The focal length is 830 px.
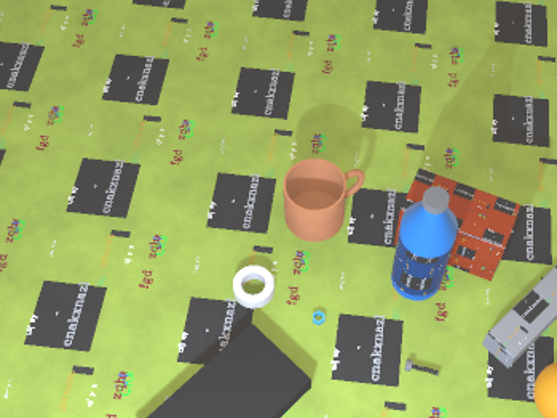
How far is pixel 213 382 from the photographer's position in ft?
3.36

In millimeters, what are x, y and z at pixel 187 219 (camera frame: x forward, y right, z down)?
(1181, -127, 15)

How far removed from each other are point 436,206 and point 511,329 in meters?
0.22

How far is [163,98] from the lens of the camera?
129.1cm

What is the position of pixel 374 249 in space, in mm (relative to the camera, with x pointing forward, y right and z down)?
(1145, 133, 57)

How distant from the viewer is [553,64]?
4.274ft

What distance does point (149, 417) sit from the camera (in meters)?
1.00

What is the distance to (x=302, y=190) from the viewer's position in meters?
1.19

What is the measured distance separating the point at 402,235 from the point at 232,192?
0.30 meters

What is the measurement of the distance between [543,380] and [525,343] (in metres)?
0.06

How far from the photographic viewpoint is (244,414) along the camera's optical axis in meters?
1.00

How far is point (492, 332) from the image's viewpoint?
1.03 meters

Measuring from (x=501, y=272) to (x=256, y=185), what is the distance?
0.37m

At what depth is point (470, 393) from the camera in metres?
1.04

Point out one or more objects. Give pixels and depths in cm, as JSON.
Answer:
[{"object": "box", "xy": [224, 409], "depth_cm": 100.6}, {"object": "mug", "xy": [315, 193], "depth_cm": 119.0}]
